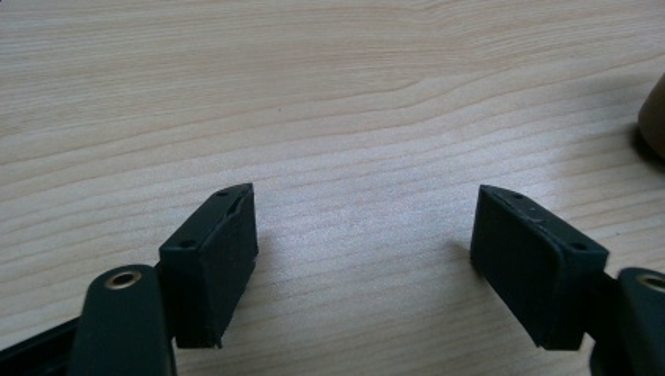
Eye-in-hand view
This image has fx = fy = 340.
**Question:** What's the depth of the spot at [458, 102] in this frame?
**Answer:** 13.8 cm

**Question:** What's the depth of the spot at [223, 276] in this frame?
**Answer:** 7.2 cm

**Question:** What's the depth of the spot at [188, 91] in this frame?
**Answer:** 14.1 cm

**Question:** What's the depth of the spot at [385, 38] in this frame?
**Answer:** 15.7 cm

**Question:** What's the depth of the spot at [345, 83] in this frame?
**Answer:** 14.3 cm

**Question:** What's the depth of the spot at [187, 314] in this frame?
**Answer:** 6.7 cm

